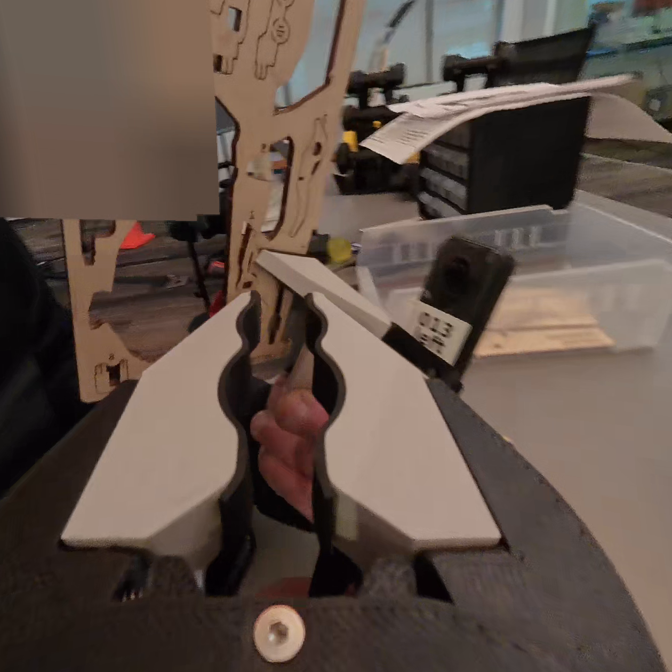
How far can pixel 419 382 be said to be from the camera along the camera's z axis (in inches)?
3.82

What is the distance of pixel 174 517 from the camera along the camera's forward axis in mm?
62

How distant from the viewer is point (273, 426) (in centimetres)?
21.7

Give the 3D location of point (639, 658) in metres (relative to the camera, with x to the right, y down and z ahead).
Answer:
(0.035, 0.039, 0.056)

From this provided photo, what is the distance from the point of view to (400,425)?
0.279ft

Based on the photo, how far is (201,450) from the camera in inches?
2.93

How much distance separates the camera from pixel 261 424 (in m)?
0.222

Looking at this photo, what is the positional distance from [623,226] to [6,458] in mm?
612

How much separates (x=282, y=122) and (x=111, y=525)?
4.98 inches

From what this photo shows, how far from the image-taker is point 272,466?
8.72 inches

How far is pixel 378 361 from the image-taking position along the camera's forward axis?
0.102 m

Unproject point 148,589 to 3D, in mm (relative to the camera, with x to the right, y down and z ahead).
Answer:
(-27, 35, 57)

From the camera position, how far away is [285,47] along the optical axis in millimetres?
127

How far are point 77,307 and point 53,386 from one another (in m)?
0.175

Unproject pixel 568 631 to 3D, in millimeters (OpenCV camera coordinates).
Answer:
(28, 37, 57)

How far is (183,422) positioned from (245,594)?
0.253 meters
